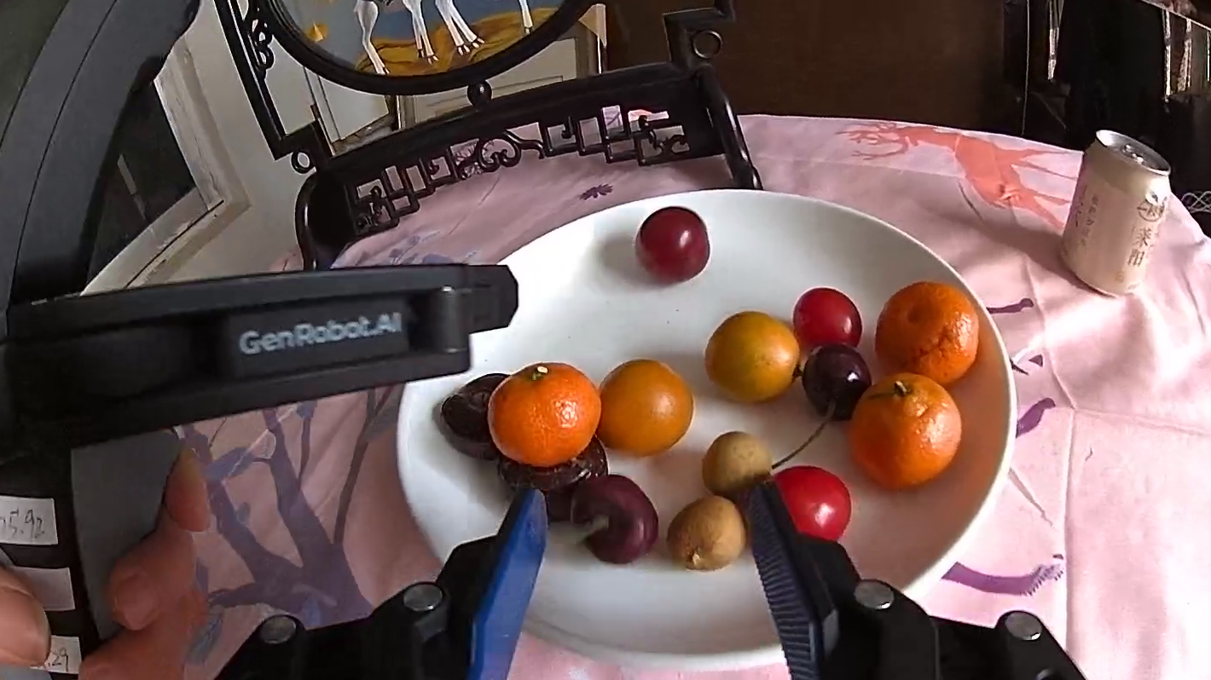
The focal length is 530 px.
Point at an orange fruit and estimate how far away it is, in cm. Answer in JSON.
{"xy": [547, 409], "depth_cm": 16.6}
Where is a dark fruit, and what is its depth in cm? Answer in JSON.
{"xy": [669, 244], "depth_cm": 26.8}
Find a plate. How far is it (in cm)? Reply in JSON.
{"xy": [594, 313], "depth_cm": 27.8}
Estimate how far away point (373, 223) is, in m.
0.42
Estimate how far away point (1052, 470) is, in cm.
16.7
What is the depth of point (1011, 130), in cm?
75.5
